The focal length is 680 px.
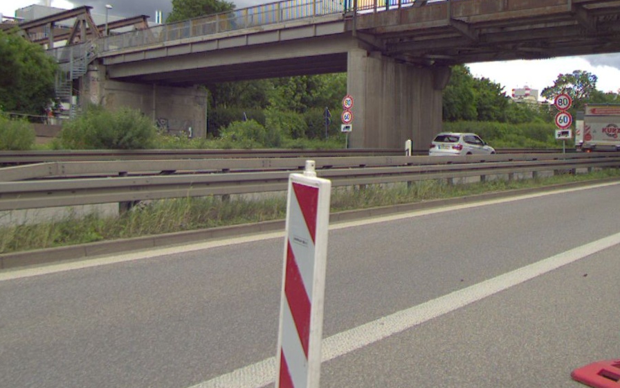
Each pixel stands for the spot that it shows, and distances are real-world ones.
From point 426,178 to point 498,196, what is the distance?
1.89 metres

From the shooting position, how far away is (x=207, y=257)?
8122 mm

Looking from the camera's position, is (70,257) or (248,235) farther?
(248,235)

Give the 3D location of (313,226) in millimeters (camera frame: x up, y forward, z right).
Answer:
(-138, 3021, 12)

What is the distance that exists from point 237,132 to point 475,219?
14.9 meters

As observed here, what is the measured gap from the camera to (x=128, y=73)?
50107mm

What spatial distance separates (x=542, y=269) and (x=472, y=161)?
9.99m

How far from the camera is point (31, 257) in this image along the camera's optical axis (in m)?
7.29

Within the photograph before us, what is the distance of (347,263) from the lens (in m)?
7.88

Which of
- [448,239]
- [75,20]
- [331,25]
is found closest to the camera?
[448,239]

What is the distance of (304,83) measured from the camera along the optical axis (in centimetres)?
7445

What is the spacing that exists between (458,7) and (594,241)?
19507 mm

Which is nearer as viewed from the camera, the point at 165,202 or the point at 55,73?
the point at 165,202

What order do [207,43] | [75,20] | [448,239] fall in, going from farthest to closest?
[75,20] → [207,43] → [448,239]

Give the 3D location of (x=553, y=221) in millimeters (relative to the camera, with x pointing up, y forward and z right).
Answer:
(-433, 12040, 4185)

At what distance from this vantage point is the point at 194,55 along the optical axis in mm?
41358

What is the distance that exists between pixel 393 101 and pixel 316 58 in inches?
303

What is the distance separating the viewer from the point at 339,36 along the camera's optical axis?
3322 centimetres

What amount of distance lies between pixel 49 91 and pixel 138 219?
149 feet

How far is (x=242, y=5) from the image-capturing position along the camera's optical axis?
36568 millimetres

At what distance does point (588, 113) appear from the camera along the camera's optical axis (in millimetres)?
39359

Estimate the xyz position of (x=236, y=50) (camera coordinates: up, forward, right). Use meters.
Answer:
(7.87, 38.49, -4.21)
